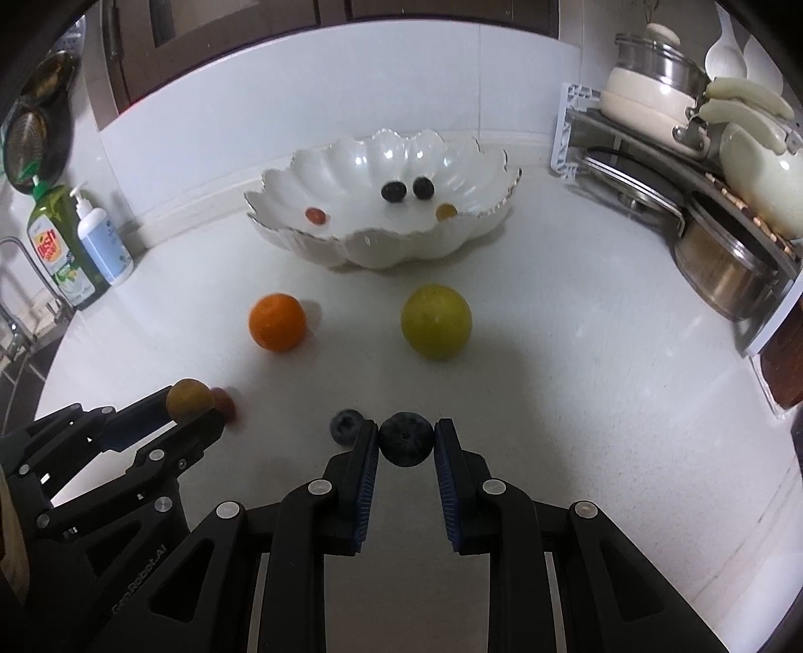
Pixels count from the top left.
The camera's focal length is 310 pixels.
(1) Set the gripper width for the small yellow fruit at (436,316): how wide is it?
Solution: 4.7 centimetres
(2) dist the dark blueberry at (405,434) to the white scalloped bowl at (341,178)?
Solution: 37.1 centimetres
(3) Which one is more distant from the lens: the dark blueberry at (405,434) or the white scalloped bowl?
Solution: the white scalloped bowl
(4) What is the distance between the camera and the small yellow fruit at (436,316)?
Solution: 19.0 centimetres
